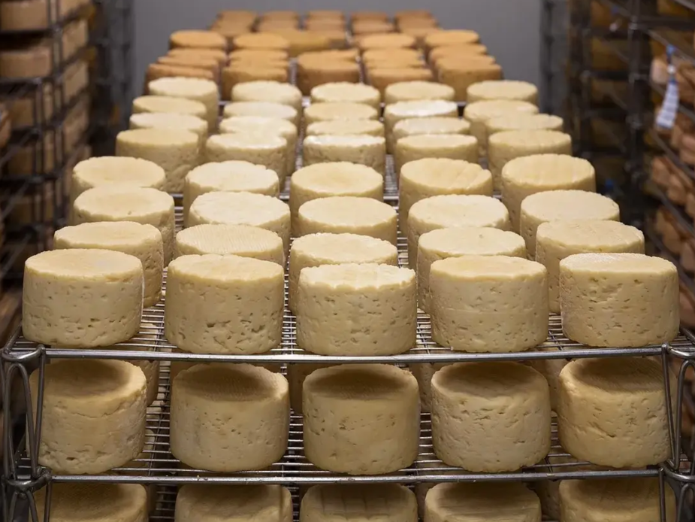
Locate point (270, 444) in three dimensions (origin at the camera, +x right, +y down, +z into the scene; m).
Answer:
(-0.14, 0.33, 2.10)

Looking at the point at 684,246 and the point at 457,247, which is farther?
the point at 684,246

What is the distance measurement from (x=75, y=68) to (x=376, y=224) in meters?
2.98

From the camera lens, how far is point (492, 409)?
6.82 feet

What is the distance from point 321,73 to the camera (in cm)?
433

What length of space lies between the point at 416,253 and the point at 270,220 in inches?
13.0

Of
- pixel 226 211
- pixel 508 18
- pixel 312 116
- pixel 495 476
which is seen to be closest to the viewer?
pixel 495 476

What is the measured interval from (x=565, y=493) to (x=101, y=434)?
34.6 inches

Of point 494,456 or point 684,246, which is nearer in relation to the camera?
point 494,456

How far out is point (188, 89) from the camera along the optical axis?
3823 mm

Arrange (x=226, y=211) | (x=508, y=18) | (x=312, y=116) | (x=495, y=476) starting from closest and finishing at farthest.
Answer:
(x=495, y=476)
(x=226, y=211)
(x=312, y=116)
(x=508, y=18)

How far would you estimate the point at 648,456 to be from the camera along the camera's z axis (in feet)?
6.93

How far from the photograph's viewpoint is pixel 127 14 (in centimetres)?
628

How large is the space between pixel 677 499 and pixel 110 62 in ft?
15.0

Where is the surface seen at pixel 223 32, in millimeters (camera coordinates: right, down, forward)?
(-562, -1033, 5256)

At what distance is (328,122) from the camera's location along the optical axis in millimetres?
3474

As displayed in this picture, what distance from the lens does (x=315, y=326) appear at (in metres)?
2.02

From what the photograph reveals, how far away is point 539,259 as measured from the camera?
2398 millimetres

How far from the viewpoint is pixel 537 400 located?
6.94 ft

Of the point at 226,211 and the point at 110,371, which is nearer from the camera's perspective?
the point at 110,371

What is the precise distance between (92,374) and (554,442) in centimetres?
94

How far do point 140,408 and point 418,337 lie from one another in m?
0.54

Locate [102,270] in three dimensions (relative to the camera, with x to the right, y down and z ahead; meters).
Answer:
(-0.43, 0.02, 2.04)
